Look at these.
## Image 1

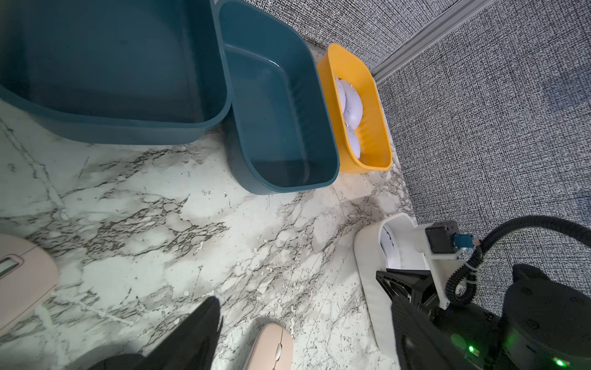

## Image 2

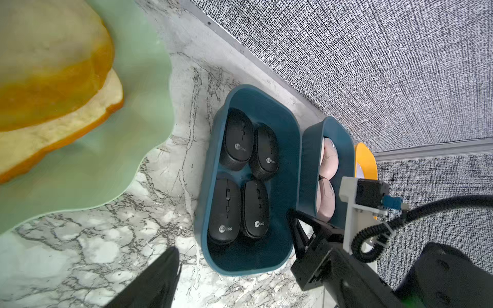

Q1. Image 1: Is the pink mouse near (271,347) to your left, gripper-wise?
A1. Yes.

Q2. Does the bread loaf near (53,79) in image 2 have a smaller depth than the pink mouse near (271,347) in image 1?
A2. Yes.

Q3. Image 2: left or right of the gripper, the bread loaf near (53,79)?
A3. left

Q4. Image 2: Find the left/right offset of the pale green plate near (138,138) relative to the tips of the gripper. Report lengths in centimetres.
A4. 11.8 left

